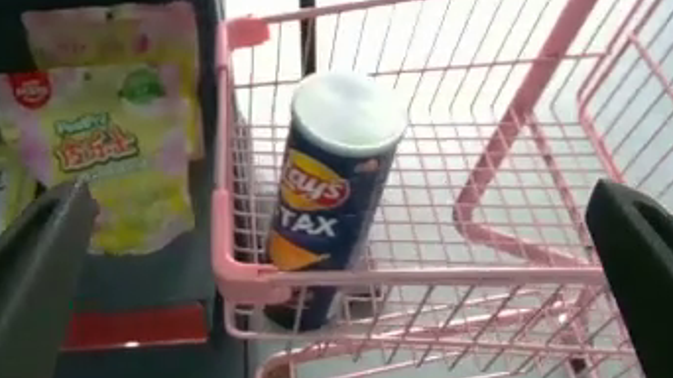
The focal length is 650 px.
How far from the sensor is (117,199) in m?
0.62

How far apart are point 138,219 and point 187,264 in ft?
0.23

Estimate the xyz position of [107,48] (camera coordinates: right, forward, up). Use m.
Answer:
(-0.236, 0.655, 0.144)

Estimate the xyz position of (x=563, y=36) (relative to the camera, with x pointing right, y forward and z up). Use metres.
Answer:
(0.229, 0.688, 0.154)

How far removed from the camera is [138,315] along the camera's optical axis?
635 millimetres

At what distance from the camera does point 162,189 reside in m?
0.64

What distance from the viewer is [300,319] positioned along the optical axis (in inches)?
18.37

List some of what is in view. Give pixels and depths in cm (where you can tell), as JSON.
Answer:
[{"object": "blue chip can", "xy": [325, 191], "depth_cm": 39.6}, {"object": "pink wire cart", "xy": [449, 4]}]

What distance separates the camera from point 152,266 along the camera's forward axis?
26.18 inches

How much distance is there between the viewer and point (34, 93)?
0.58 meters

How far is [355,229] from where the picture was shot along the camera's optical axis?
423mm

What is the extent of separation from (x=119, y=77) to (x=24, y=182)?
8.73 inches

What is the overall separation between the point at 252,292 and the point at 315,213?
0.06 m

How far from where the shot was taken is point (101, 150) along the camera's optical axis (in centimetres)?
59.7
